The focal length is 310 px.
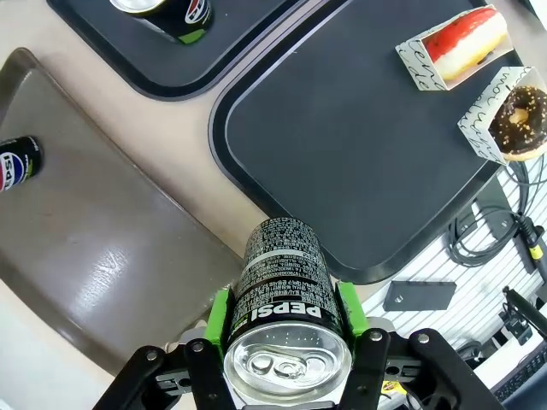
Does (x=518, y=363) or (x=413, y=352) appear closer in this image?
(x=413, y=352)

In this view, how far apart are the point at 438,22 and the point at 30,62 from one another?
43.9cm

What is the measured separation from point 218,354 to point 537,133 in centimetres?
31.2

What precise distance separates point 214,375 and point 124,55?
29.0 cm

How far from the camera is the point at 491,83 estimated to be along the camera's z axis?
270 millimetres

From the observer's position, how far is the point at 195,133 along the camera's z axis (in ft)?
0.931

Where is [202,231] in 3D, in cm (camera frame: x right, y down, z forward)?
(-7.3, 2.3, 31.4)

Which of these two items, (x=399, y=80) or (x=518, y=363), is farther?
(x=518, y=363)

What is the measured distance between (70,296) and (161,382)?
34.5cm

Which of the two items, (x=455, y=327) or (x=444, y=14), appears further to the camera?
(x=455, y=327)

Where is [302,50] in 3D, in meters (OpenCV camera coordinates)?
(0.027, -0.146, 0.261)

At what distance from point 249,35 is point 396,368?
0.276m

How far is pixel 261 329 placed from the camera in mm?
97

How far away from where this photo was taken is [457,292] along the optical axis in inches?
21.85

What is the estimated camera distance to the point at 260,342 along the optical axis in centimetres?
9.8

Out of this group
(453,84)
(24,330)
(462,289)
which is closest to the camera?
(453,84)

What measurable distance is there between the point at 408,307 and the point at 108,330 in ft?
1.680

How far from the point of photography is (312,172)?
30.0cm

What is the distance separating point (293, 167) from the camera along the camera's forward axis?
0.978 feet

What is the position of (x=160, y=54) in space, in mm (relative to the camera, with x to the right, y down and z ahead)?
(-107, -146, 254)

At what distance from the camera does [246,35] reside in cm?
25.3

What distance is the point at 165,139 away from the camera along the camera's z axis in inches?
11.17

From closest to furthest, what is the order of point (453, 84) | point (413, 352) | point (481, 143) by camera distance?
1. point (413, 352)
2. point (453, 84)
3. point (481, 143)
